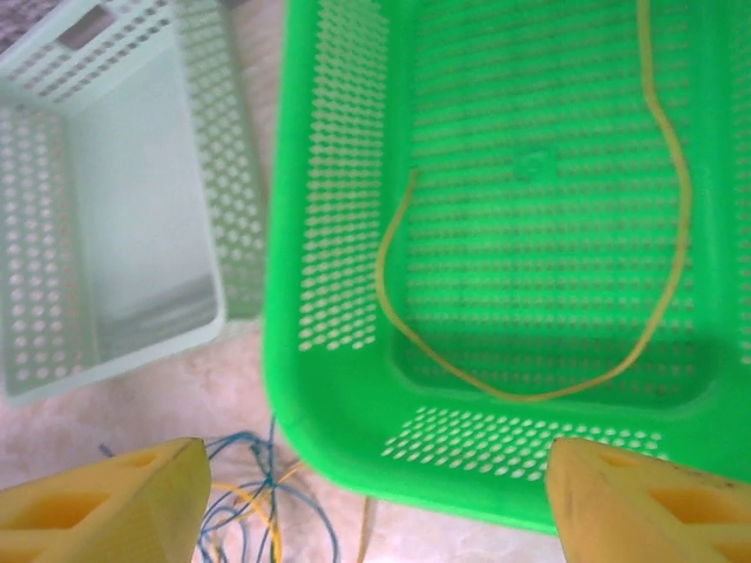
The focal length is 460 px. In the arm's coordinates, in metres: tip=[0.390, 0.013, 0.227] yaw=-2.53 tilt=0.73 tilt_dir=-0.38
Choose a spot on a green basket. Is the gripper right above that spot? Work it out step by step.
Green basket: pixel (533, 249)
Where the gripper would land: (528, 389)
Offset right in the image ≈ 0.007 m
Offset up in the image ≈ 0.087 m
Image right, in the arm's axes = (cos(yaw), sin(yaw)) = (cos(-2.53), sin(-2.53)) = (-0.819, -0.574)
Image up, in the arm's axes = (-sin(yaw), cos(yaw)) = (0.574, -0.819)
Move = offset right * image right + offset up * image up = 0.007 * (-0.819, -0.574) + 0.087 * (0.574, -0.819) = (0.044, -0.075) m
Target = tip + move = (0.390, 0.013) + (0.044, -0.075) = (0.434, -0.062) m
Length of the move = sqrt(0.044^2 + (-0.075)^2) = 0.087 m
Lined up (within 0.02 m)? 0.087 >= 0.02, so no
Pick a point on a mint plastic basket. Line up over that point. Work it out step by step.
Mint plastic basket: pixel (134, 229)
Where the gripper would land: (528, 389)
Offset right in the image ≈ -0.366 m
Offset up in the image ≈ 0.145 m
Image right, in the arm's axes = (cos(yaw), sin(yaw)) = (cos(-2.53), sin(-2.53)) = (-0.819, -0.574)
Image up, in the arm's axes = (-sin(yaw), cos(yaw)) = (0.574, -0.819)
Move = offset right * image right + offset up * image up = -0.366 * (-0.819, -0.574) + 0.145 * (0.574, -0.819) = (0.383, 0.091) m
Target = tip + move = (0.390, 0.013) + (0.383, 0.091) = (0.773, 0.104) m
Length of the move = sqrt(0.383^2 + 0.091^2) = 0.394 m
Already lined up (within 0.02 m)? 0.394 >= 0.02, so no
